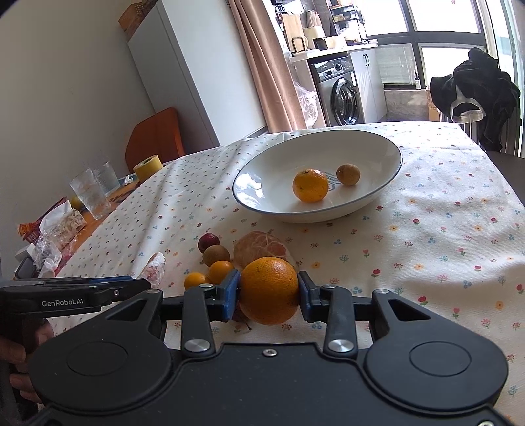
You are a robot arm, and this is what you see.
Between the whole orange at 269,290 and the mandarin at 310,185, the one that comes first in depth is the whole orange.
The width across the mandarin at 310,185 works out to 4 centimetres.
